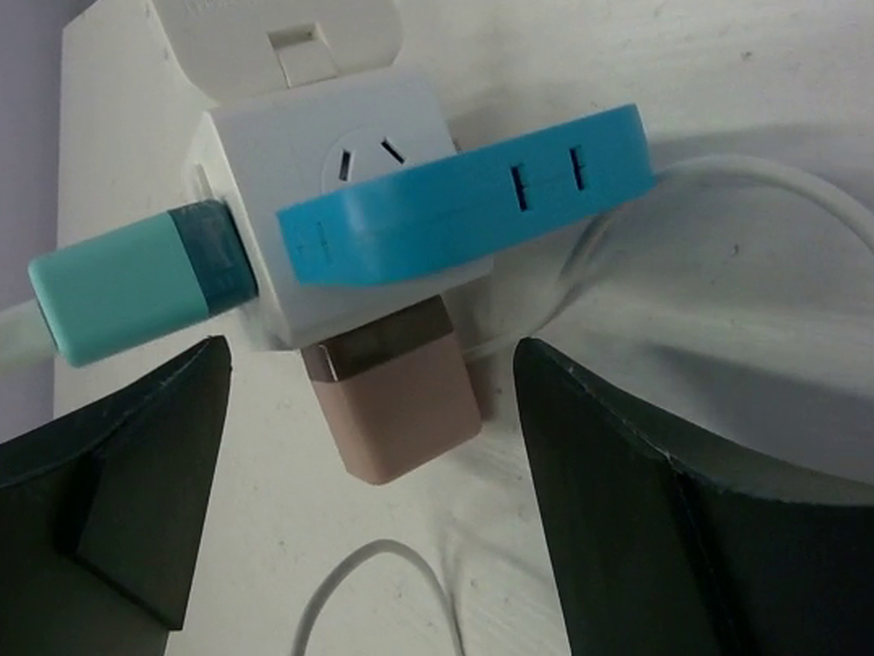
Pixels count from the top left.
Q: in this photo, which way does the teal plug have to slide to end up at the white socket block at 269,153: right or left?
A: Right.
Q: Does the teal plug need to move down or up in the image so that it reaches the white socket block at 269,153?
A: Up.
